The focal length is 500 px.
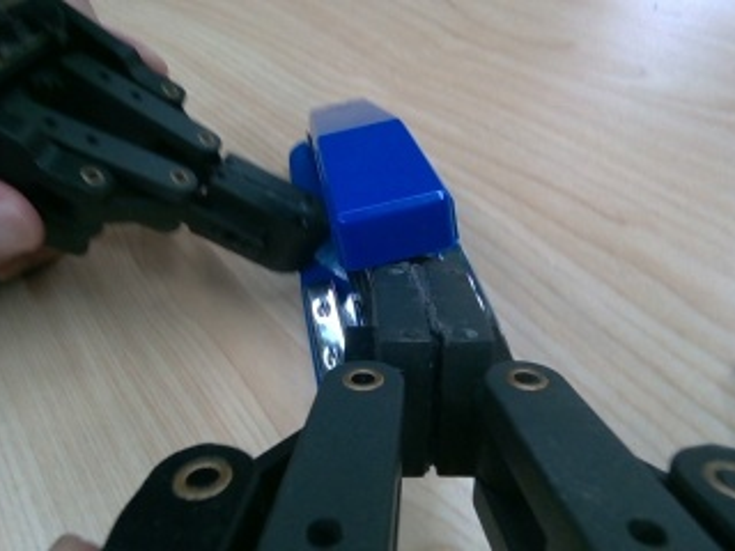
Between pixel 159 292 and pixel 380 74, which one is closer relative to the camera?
pixel 159 292

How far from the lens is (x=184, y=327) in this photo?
0.578 ft

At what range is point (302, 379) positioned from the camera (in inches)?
6.19

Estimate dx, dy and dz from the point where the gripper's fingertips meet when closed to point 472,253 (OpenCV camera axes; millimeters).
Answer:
(27, -14, 69)

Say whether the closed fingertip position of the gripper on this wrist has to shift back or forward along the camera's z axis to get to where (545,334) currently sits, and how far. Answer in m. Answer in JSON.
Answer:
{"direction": "forward", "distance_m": 0.045}

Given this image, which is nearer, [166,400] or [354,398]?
[354,398]

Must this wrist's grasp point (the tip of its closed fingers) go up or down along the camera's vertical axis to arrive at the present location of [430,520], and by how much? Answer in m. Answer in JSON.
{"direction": "down", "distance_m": 0.056}

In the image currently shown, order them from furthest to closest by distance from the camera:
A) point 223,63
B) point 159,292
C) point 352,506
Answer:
point 223,63
point 159,292
point 352,506

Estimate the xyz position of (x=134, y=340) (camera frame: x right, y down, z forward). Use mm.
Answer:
(-81, 23, 175)

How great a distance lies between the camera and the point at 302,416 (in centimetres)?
15.0

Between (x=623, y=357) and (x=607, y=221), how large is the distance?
0.057 meters

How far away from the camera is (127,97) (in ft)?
0.462

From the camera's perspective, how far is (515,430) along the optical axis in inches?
2.36

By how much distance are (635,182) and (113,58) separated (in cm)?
18.8

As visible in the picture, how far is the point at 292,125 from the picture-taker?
0.802 ft

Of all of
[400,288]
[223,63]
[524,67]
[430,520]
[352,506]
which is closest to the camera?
[352,506]

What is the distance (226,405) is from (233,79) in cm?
19.7

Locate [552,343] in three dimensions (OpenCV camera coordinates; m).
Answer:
(0.058, 0.021, 0.155)

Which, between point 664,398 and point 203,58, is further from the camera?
point 203,58

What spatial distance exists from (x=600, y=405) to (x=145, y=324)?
5.97 inches

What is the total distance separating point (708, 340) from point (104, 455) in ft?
0.608

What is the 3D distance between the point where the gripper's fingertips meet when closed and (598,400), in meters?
0.070

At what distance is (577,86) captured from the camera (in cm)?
23.9

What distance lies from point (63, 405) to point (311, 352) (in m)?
0.084

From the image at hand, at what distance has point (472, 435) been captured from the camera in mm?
77

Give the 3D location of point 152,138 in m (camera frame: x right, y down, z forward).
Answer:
(-0.062, -0.039, 0.144)

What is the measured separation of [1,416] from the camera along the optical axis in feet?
0.534
